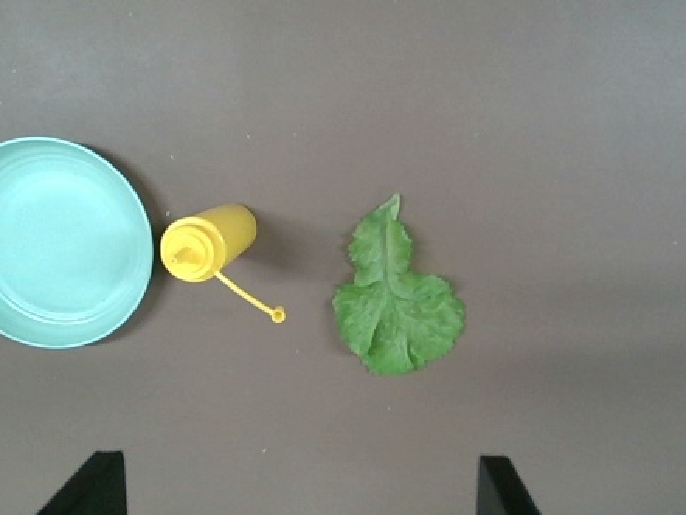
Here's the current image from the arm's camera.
<question>What's the distance between the gripper's fingertips and the green lettuce leaf?
a: 109.3 cm
b: 179.4 cm
c: 40.6 cm
d: 66.6 cm</question>
<answer>c</answer>
<question>What's the distance between the gripper's fingertips and the yellow squeeze bottle?
a: 40.3 cm
b: 27.7 cm</question>
<answer>b</answer>
